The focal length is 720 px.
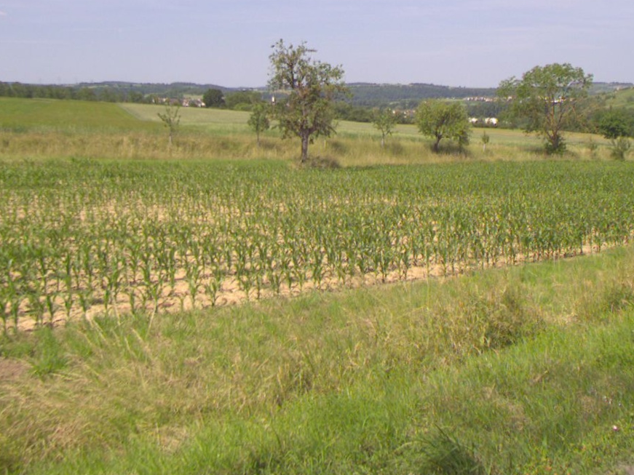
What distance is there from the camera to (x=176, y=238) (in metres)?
12.2

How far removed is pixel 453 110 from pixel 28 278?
65977mm

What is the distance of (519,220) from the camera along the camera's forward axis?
16042 millimetres

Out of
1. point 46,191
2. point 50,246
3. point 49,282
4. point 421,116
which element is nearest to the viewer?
point 49,282

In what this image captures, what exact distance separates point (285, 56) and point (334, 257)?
2634 centimetres

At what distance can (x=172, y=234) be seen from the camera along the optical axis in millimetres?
12286

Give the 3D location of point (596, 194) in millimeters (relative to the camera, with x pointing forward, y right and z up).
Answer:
(26488, 10266, 1530)

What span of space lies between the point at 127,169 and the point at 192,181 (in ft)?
18.4

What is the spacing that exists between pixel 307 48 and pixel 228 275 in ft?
92.5

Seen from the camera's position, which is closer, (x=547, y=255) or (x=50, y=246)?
(x=50, y=246)

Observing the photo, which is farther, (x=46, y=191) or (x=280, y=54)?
(x=280, y=54)

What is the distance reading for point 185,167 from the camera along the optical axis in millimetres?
30519

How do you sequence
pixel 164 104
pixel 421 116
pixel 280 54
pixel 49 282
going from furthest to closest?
pixel 421 116 > pixel 164 104 > pixel 280 54 > pixel 49 282

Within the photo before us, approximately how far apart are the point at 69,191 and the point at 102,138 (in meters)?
27.7

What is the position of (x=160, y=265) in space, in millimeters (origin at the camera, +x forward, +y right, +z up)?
(10365, -2211, -373)

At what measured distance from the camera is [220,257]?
10.8 meters

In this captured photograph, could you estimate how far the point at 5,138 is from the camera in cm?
3949

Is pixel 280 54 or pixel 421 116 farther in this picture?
pixel 421 116

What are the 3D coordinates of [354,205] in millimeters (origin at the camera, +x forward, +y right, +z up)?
(20380, 1068, 870)

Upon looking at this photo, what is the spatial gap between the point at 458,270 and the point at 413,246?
1036mm

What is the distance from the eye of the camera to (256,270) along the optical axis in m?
11.3

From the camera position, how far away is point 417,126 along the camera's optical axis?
71961 mm

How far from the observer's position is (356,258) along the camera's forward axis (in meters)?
11.7
